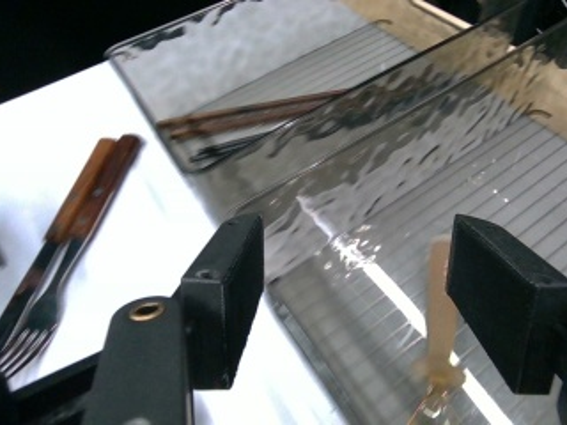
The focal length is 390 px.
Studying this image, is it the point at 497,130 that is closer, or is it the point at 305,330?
the point at 305,330

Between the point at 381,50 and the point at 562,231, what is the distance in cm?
22.7

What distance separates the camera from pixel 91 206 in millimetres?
294

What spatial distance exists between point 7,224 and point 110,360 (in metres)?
0.313

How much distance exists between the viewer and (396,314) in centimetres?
21.3

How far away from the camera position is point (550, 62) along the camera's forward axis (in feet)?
0.813

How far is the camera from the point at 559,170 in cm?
24.7

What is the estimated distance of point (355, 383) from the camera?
0.197 m

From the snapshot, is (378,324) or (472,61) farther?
(472,61)

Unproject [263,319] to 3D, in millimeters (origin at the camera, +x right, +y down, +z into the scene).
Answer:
(-11, 63, 227)

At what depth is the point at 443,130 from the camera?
9.18 inches

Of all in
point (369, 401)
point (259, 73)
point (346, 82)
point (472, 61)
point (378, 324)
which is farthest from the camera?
point (259, 73)

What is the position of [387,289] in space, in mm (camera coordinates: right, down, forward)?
(61, 45, 222)

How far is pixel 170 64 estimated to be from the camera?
31.4 centimetres

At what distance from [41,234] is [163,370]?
11.47 inches

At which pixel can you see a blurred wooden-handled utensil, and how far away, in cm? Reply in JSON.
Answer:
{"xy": [440, 323], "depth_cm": 20.3}

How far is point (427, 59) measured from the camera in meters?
0.232

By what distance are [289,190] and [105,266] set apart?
0.154 m
